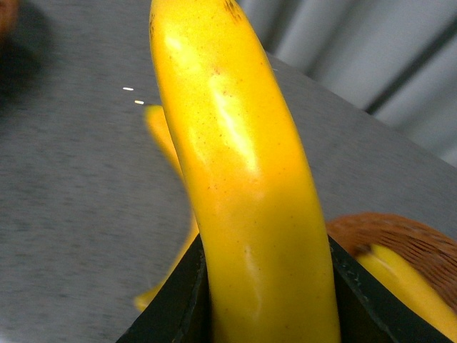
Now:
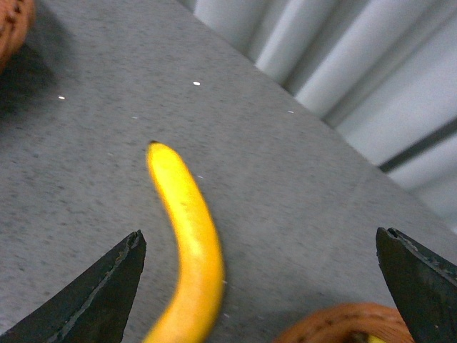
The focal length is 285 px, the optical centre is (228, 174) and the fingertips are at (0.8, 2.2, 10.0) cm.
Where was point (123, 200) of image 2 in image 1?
[130, 161]
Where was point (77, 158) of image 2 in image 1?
[81, 129]
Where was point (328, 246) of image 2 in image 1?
[327, 182]
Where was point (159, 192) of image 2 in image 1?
[163, 150]
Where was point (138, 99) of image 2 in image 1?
[128, 72]
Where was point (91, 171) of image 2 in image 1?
[95, 139]
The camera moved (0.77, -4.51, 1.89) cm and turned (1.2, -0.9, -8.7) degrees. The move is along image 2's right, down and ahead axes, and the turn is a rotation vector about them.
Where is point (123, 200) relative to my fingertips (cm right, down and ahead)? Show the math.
In image 1: (130, 161)
Lens distortion: small
Without the rotation = (130, 161) rotated by (-1.2, 0.9, 8.7) degrees = (138, 153)
Disparity in y = 153 - 200 = -47 px
Pixels from centre = 153 - 174 = -21 px
Depth = (focal length · move down - pixels from centre · move ahead) / disparity = (285 · (-4.51) - (-21) · 1.89) / (-47) = (-1285.35 - (-39.69)) / (-47) = -1245.66 / (-47) = 26.5 cm
Right of the camera = (x - centre x) · depth / focal length = (123 - 228) · 26.5 / 285 = -9.8 cm
Down from the camera = (y - centre y) · depth / focal length = (200 - 174) · 26.5 / 285 = 2.4 cm
Offset = (right, down, depth) - fingertips = (-9.8, 2.4, 26.5) - (0.8, 2.2, 10.0) = (-10.6, 0.2, 16.5) cm
Between the fingers? no
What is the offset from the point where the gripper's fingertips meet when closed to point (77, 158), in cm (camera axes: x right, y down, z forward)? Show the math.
In image 1: (81, 129)
Lens distortion: small
Without the rotation = (81, 129) rotated by (-1.2, 0.9, 8.7) degrees = (95, 114)
Disparity in y = 114 - 158 = -44 px
Pixels from centre = 114 - 174 = -60 px
Depth = (focal length · move down - pixels from centre · move ahead) / disparity = (285 · (-4.51) - (-60) · 1.89) / (-44) = (-1285.35 - (-113.4)) / (-44) = -1171.95 / (-44) = 26.6 cm
Right of the camera = (x - centre x) · depth / focal length = (77 - 228) · 26.6 / 285 = -14.1 cm
Down from the camera = (y - centre y) · depth / focal length = (158 - 174) · 26.6 / 285 = -1.5 cm
Offset = (right, down, depth) - fingertips = (-14.1, -1.5, 26.6) - (0.8, 2.2, 10.0) = (-14.9, -3.7, 16.6) cm
Between the fingers? no
